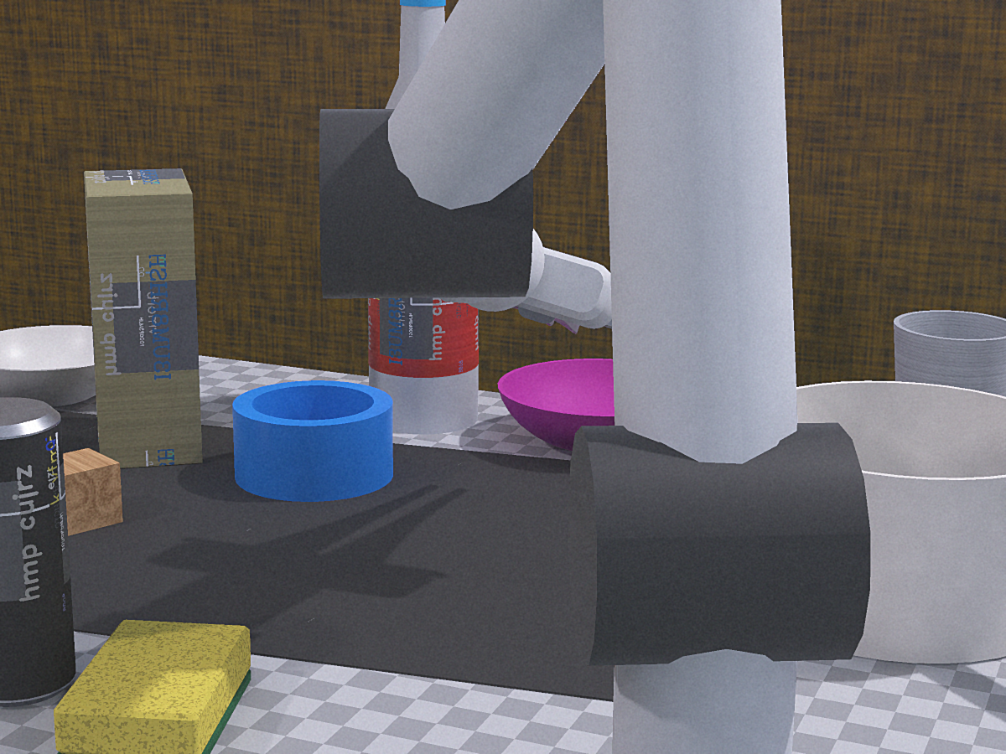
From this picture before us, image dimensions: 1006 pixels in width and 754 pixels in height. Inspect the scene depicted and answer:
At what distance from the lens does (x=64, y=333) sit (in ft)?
4.411

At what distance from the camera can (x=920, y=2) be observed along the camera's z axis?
141.7 centimetres

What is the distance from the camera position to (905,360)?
3.443 feet

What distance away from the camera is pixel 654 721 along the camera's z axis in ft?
2.063

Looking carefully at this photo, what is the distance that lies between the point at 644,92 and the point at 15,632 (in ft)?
1.264

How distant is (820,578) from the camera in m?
0.599

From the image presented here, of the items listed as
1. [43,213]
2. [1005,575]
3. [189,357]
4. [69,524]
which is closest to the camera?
[1005,575]

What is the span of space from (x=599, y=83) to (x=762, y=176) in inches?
36.43

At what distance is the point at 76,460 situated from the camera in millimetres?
1041

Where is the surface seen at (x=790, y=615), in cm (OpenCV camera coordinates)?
(9.7, 8.0, 60.3)

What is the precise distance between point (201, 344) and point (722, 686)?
3.954ft

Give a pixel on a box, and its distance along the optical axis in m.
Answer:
(144, 316), 1.117 m

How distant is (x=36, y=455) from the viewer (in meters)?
0.791

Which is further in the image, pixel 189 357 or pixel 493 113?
pixel 189 357

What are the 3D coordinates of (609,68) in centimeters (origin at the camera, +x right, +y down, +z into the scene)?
(3.9, -11.2, 65.1)

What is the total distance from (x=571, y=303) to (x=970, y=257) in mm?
634

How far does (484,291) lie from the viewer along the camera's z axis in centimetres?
80.8

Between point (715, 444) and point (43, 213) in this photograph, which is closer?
point (715, 444)
